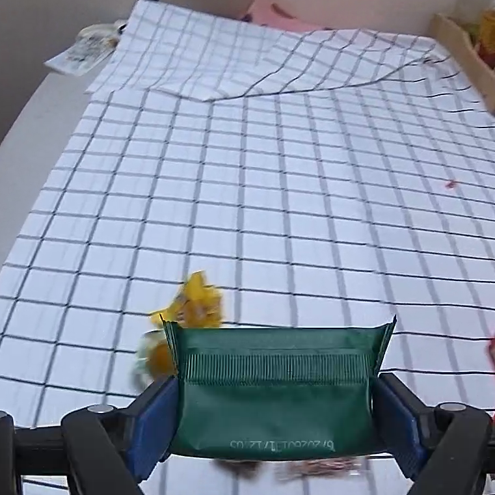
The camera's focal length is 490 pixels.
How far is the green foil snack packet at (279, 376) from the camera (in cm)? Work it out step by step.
True span ≈ 4.1 cm
Edge pixels: (279, 328), (279, 460)
Apparent span = 460 - 328 = 132 px
Depth = focal length * true span / apparent span = 490 * 4.1 / 132 = 15.2 cm
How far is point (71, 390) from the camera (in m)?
0.324
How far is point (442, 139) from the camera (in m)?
0.707
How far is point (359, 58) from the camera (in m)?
0.834
